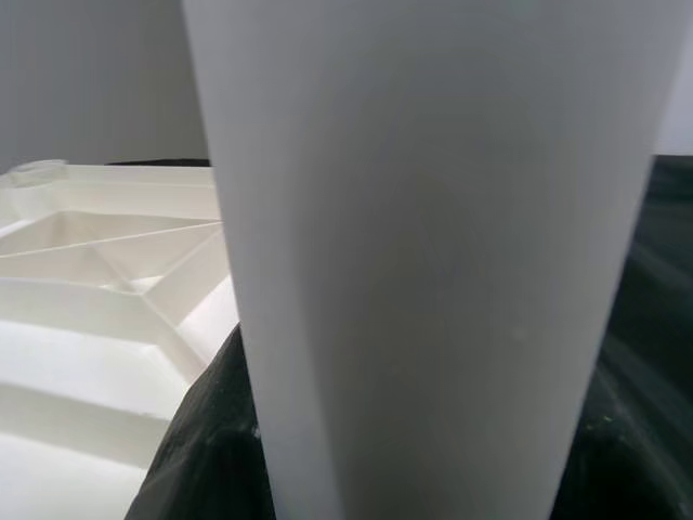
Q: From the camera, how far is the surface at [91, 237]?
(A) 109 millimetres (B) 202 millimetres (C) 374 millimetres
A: C
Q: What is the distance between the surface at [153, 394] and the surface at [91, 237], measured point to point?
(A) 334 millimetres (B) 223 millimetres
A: B
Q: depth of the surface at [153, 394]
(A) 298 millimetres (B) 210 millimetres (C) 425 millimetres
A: B
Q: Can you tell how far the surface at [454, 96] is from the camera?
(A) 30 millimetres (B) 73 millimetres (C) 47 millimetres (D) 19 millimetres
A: C
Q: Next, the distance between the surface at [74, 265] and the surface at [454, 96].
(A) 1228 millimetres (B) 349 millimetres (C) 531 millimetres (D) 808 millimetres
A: B
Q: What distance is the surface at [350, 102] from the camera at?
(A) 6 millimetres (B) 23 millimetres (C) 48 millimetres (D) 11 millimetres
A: C
